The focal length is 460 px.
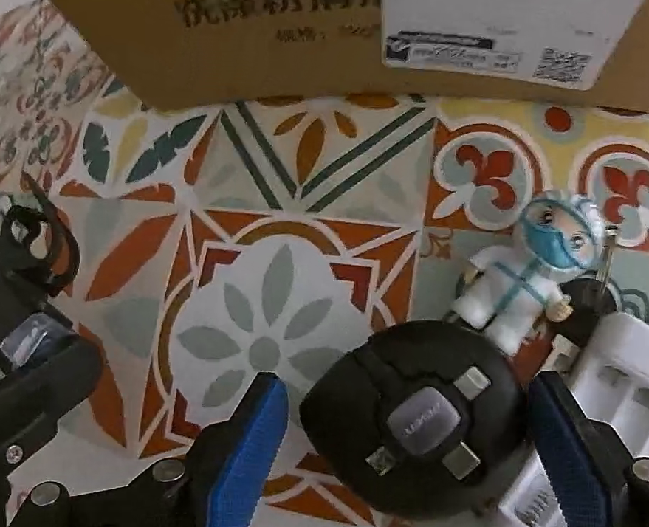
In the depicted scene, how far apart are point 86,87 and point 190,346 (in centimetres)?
17.2

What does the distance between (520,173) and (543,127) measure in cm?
2.3

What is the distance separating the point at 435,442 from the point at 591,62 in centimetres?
12.8

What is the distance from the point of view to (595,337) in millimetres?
109

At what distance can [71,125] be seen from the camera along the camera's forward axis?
0.704 ft

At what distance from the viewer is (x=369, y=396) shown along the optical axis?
11.1 centimetres

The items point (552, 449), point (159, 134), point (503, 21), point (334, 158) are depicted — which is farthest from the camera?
point (159, 134)

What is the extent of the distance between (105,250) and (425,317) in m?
0.14

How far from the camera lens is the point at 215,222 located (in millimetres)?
169

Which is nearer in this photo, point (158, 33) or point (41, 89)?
point (158, 33)

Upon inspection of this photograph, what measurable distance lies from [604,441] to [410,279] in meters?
0.08

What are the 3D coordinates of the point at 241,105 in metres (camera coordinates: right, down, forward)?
(-0.037, -0.067, 0.184)

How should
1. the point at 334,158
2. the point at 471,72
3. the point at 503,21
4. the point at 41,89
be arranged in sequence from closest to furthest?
the point at 503,21, the point at 471,72, the point at 334,158, the point at 41,89

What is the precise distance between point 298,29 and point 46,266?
0.356ft

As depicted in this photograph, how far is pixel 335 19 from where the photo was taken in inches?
5.10

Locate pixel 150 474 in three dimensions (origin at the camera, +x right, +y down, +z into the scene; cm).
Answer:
(-3.6, 4.1, 7.9)

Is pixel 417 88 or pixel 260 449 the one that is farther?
pixel 417 88

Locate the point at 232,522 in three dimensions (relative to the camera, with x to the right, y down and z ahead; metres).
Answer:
(-0.020, 0.050, 0.078)

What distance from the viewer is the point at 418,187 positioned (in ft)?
0.50

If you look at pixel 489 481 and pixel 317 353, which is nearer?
pixel 489 481

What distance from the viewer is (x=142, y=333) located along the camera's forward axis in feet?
0.53

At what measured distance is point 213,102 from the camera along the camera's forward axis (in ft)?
0.61

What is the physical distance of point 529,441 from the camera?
0.10 m
